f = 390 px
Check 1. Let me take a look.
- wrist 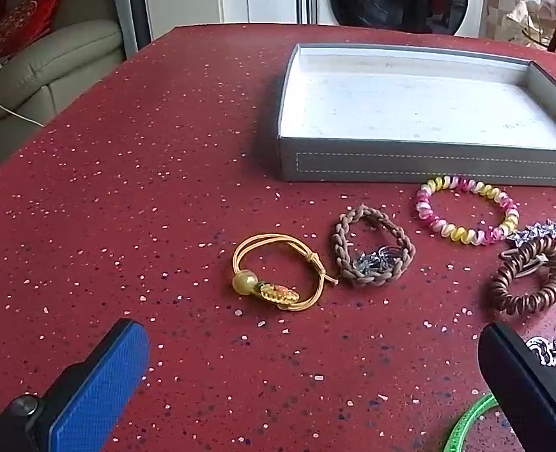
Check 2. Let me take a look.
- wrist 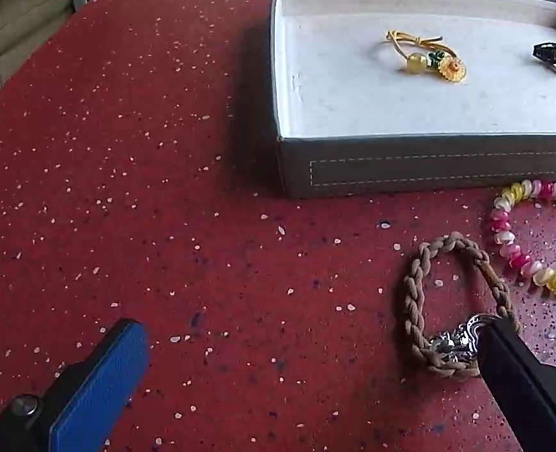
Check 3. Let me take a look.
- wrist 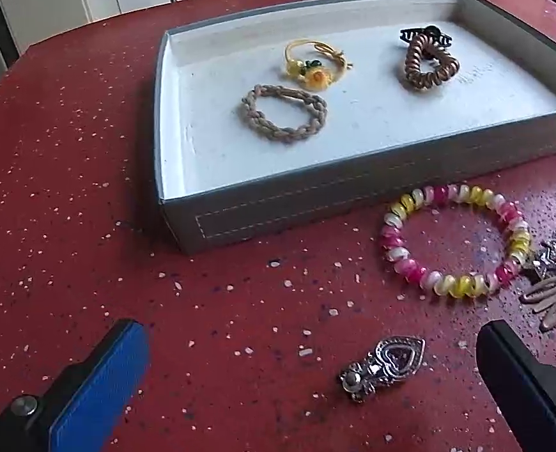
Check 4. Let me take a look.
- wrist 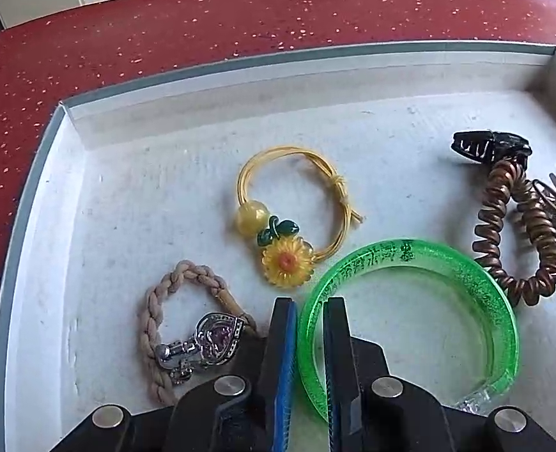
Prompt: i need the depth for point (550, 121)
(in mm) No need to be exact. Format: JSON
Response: {"answer_mm": 186}

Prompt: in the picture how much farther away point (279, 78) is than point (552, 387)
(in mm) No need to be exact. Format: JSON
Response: {"answer_mm": 72}

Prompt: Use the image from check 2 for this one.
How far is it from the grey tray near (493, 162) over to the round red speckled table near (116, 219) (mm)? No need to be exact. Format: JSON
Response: {"answer_mm": 184}

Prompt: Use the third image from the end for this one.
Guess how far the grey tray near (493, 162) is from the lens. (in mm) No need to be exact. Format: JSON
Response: {"answer_mm": 159}

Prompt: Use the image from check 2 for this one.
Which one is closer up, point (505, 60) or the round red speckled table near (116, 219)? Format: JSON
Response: {"answer": "round red speckled table near (116, 219)"}

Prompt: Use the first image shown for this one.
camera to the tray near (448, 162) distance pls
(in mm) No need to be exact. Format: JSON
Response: {"answer_mm": 257}

